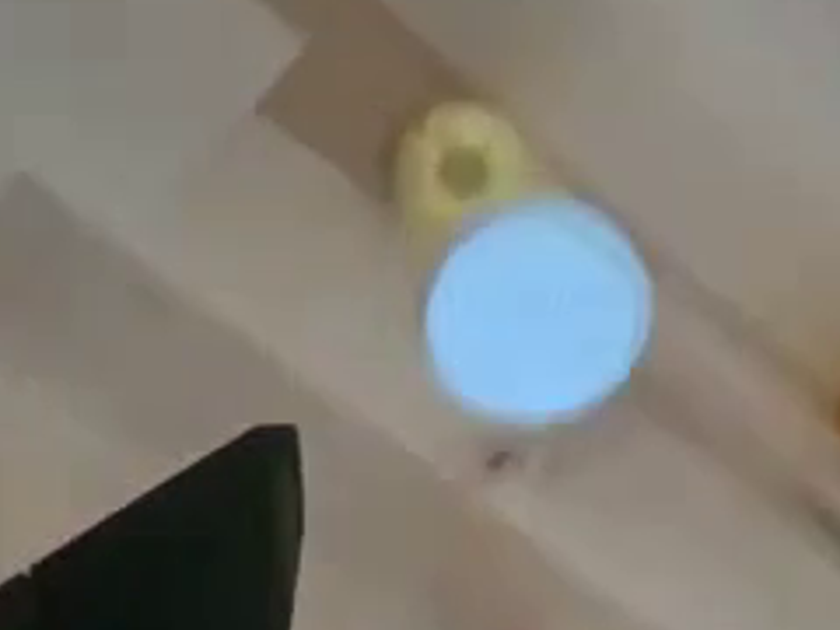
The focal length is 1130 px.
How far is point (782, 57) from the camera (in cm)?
18.4
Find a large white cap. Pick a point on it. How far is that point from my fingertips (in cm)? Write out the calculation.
Where the fingertips would meet: at (629, 488), depth: about 10.9 cm
Large white cap: at (537, 302), depth: about 12.6 cm
Forward = object depth - fingertip depth = 12.6 - 10.9 = 1.7 cm
Right of the fingertips: about -0.9 cm
Down from the fingertips: about -1.8 cm
Distance = sqrt(forward^2 + right^2 + down^2) = sqrt(1.7^2 + (-0.9)^2 + (-1.8)^2) = 2.6 cm
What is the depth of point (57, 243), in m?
0.175
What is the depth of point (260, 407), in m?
0.191
